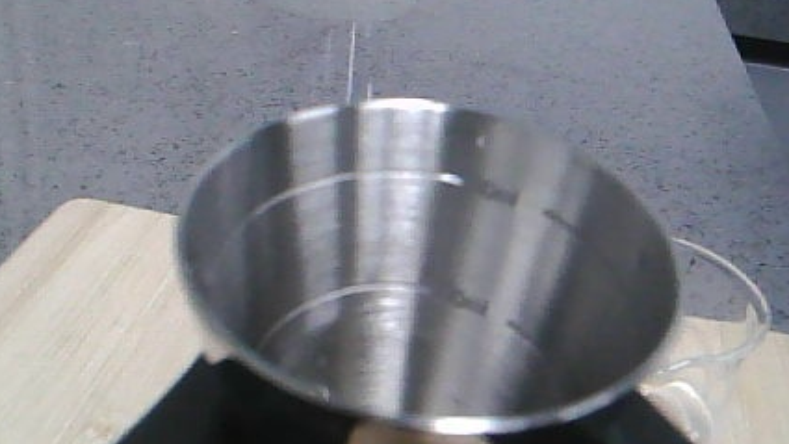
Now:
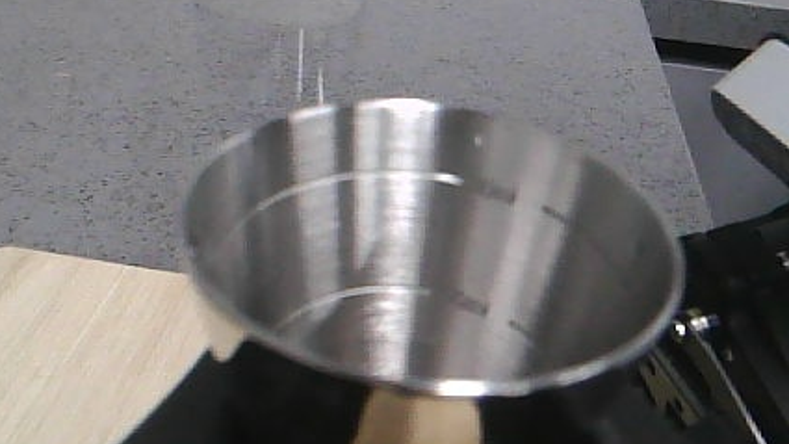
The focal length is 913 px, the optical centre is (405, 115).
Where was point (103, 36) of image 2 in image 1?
[169, 9]
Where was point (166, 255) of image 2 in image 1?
hidden
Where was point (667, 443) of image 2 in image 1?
on the gripper
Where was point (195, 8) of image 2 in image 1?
out of view
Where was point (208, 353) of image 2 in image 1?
on the gripper
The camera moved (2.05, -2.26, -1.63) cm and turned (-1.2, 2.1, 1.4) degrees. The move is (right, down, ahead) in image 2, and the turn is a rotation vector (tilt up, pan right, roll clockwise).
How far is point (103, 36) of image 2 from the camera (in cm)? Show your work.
In image 1: (169, 9)
Lens distortion: small
With the camera's turn undone = (169, 9) rotated by (1.2, -2.1, -1.4) degrees = (129, -5)
Parallax in y = -5 − 36 = -41 px
Pixels from centre = -5 − 115 = -120 px
Depth = (focal length × move down − pixels from centre × move ahead) ÷ parallax = (913 × (-2.26) − (-120) × (-1.63)) ÷ (-41) = (-2063.38 − 195.6) ÷ (-41) = -2258.98 ÷ (-41) = 55.1 cm
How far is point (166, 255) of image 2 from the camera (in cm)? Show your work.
In image 1: hidden, so can't triangulate
Depth by eye ≈ 37.7 cm
